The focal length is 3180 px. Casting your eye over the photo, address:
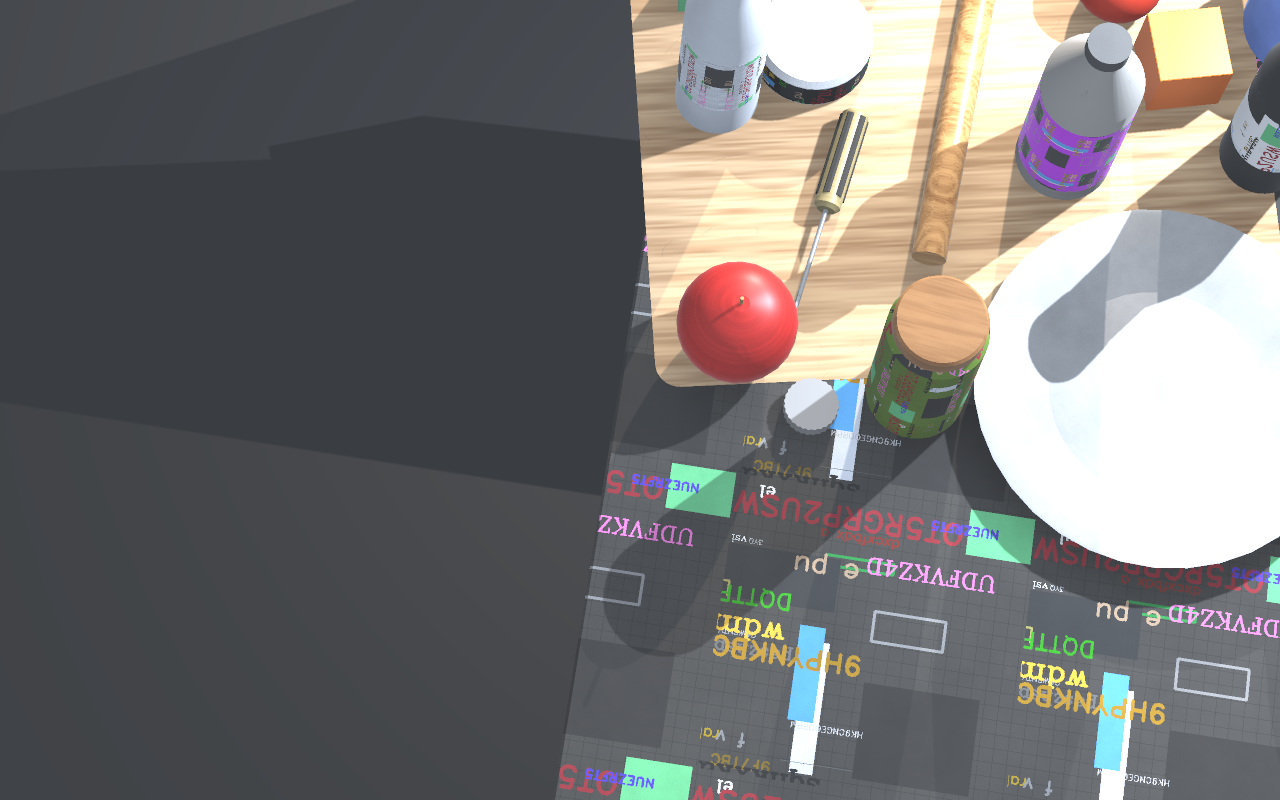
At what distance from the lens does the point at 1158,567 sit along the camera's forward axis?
7.110 feet

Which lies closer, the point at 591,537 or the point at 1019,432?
the point at 1019,432

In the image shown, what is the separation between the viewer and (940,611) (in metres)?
2.175

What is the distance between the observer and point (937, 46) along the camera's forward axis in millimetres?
2308

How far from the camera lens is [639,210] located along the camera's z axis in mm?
3035

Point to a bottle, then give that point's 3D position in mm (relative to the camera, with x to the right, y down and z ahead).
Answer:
[1080, 113], at (297, -193, 2144)

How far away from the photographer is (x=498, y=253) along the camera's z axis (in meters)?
3.016

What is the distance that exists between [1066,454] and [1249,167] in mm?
246

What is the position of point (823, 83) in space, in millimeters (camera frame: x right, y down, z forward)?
(130, -224, 2259)

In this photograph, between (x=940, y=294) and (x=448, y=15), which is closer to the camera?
(x=940, y=294)

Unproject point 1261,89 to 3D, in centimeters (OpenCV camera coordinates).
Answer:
(42.2, -21.1, 216.4)

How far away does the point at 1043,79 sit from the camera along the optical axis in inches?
85.14

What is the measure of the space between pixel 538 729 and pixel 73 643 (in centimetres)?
42.8

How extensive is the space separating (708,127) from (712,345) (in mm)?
193

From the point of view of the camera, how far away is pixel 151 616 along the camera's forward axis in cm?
289.2

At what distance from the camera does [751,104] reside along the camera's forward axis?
7.407 feet

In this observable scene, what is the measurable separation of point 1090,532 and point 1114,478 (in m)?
0.050

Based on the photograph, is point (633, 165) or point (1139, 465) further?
point (633, 165)

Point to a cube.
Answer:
[1184,58]
